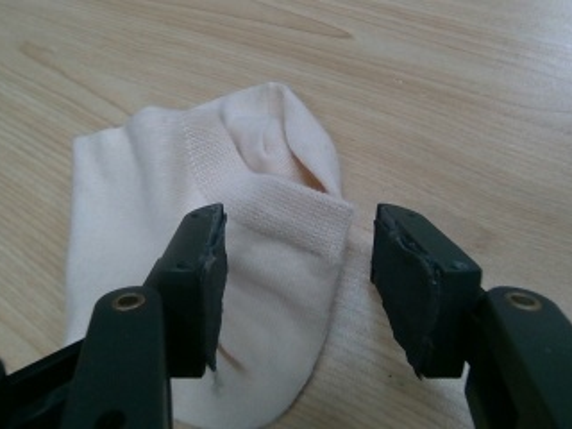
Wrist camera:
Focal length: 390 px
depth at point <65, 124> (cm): 16
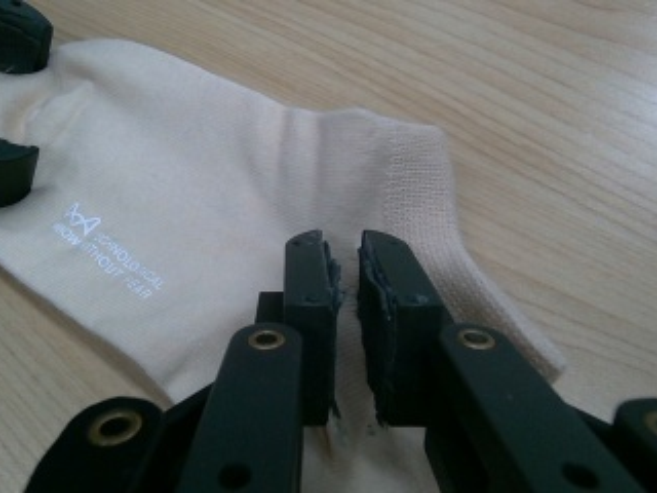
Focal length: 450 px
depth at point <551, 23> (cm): 16
